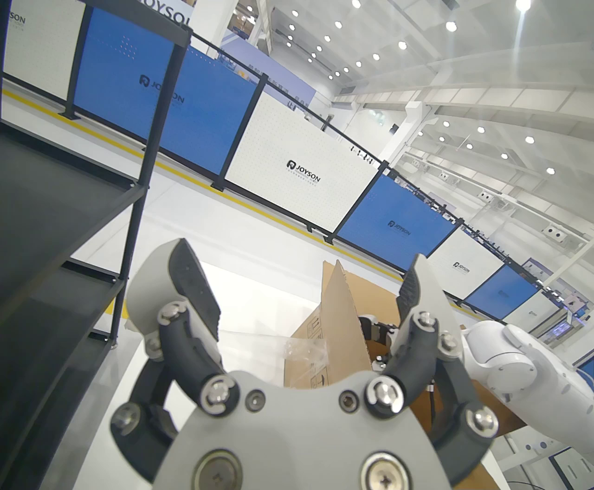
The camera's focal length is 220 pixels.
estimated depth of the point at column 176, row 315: 7.9 cm
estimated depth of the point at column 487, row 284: 359.3 cm
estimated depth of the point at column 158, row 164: 217.8 cm
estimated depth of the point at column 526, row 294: 383.0 cm
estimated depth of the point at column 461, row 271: 341.7 cm
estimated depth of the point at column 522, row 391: 31.4 cm
